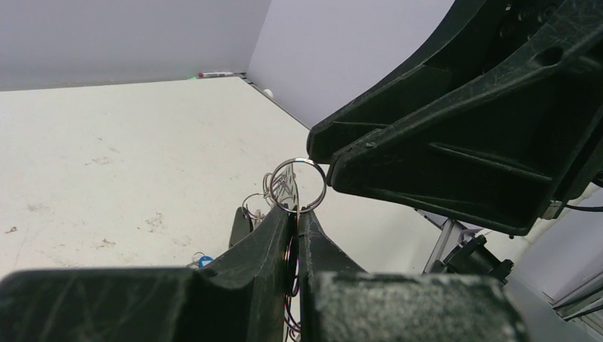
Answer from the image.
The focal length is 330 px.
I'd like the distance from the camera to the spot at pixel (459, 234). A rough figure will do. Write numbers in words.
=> seven hundred twenty-six millimetres
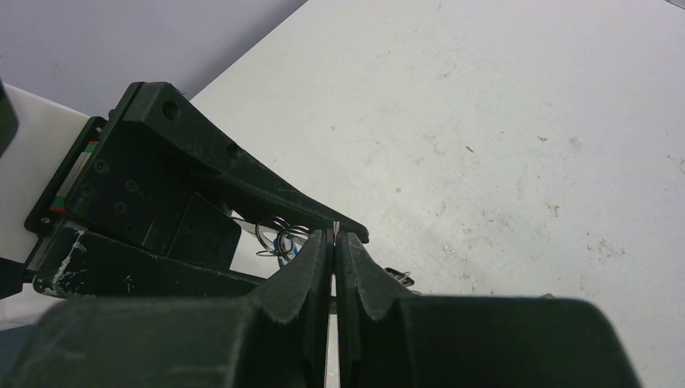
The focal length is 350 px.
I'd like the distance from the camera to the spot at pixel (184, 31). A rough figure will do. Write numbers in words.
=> five hundred twenty-four millimetres
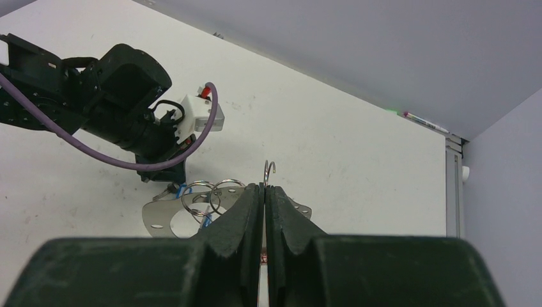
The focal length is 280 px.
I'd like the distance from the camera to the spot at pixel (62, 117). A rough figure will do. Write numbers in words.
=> two hundred eighty-seven millimetres
